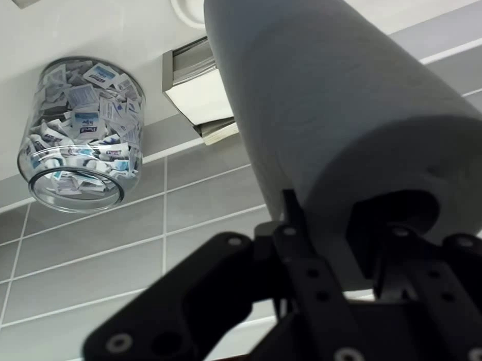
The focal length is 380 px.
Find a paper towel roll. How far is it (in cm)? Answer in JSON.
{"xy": [359, 130], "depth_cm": 13.0}
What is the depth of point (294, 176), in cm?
15.0
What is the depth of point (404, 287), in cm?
10.0
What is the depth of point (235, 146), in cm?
83.0
